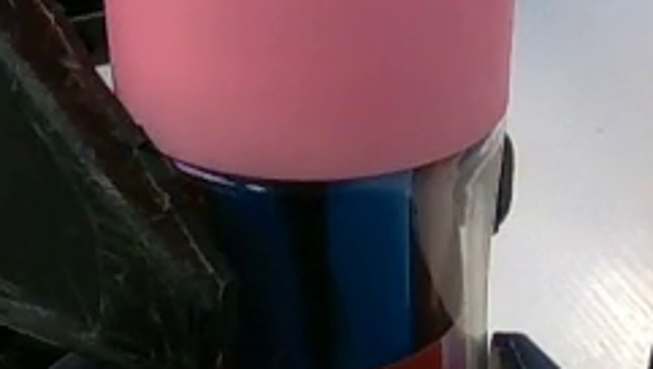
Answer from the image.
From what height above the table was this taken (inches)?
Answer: 15.0 inches
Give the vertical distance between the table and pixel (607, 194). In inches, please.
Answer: 0.0 inches
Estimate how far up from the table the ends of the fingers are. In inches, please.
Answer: 10.2 inches
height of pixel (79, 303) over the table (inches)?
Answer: 12.0 inches
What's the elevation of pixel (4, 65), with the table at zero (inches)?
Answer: 12.6 inches
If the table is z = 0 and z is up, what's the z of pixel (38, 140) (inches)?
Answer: 12.4 inches
